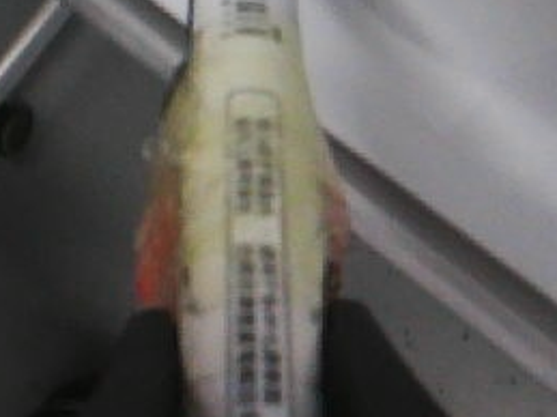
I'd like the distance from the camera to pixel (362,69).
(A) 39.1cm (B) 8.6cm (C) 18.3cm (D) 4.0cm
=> (C)
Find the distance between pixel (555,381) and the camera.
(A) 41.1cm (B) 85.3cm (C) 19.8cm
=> (C)
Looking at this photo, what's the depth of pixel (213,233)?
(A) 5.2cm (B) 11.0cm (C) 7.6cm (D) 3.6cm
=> (B)
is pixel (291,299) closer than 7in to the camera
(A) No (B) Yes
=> (B)
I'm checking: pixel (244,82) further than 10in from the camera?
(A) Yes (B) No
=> (B)
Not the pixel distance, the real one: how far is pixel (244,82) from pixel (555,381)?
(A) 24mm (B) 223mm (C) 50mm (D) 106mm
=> (D)
